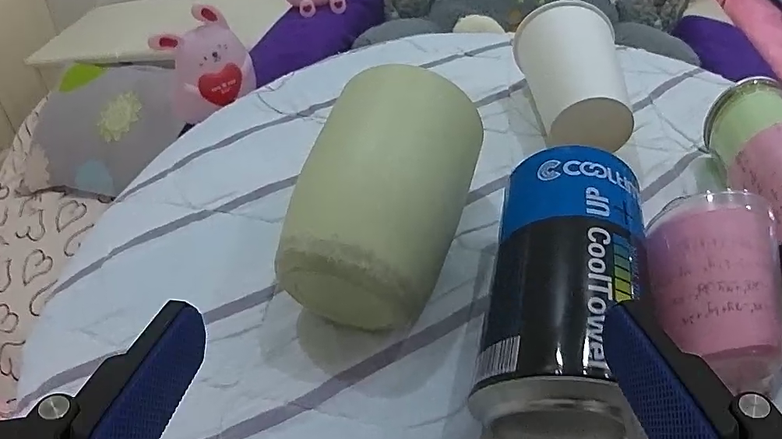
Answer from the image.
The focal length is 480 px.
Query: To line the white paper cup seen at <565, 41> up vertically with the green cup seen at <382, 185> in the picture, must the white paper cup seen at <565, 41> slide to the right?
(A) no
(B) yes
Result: A
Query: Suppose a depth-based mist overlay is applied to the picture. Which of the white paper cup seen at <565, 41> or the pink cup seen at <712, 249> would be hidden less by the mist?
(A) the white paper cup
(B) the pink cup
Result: B
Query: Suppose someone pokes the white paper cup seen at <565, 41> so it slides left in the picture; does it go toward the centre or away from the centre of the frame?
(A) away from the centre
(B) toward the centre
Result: B
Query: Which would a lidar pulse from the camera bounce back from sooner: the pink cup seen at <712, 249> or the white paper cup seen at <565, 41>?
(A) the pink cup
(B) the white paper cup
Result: A
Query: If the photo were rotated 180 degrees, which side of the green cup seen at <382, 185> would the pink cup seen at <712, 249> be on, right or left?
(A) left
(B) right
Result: A
